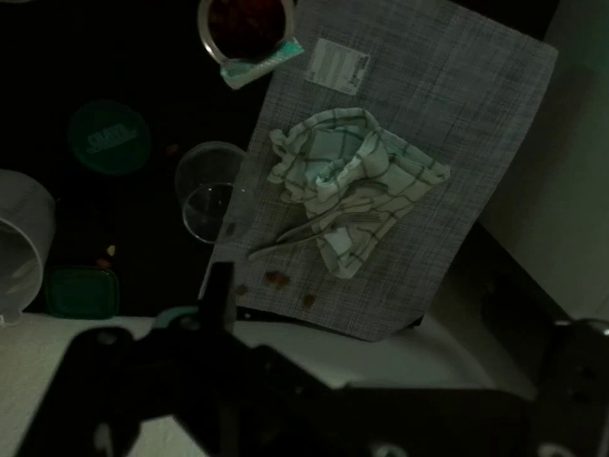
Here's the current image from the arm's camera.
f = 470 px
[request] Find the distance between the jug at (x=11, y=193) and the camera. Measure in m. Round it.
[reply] 0.44m
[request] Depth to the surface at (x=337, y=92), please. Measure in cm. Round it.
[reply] 52cm
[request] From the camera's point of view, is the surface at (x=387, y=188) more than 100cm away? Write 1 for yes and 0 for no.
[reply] 0
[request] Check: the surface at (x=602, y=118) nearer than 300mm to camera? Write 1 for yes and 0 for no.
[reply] 0
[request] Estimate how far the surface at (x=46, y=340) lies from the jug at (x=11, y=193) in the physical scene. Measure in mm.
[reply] 221mm
